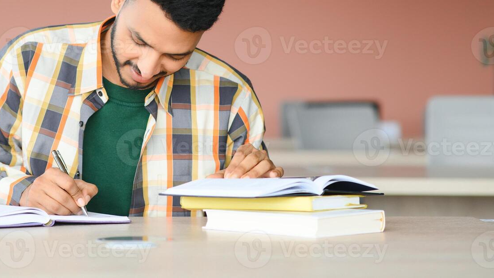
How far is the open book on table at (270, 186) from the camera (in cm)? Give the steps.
Opposite edges: (160, 192), (373, 185)
Real size ≈ 25.5 cm
Size in pixels = sqrt((373 - 160)^2 + (192 - 185)^2) = 213 px
Focal length ≈ 1600 px
Distance = focal length * real size / size in pixels = 1600 * 25.5 / 213 = 191.5 cm
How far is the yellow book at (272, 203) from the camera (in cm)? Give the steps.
Opposite edges: (180, 205), (360, 203)
Real size ≈ 21.7 cm
Size in pixels = sqrt((360 - 180)^2 + (205 - 203)^2) = 180 px
Distance = focal length * real size / size in pixels = 1600 * 21.7 / 180 = 192.9 cm
